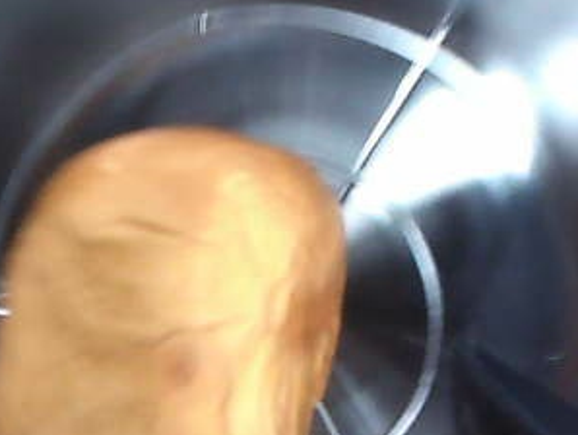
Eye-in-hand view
Depth estimate for point (68,399), please.
=> About 11.5 centimetres
Can you see the potato?
=> Yes
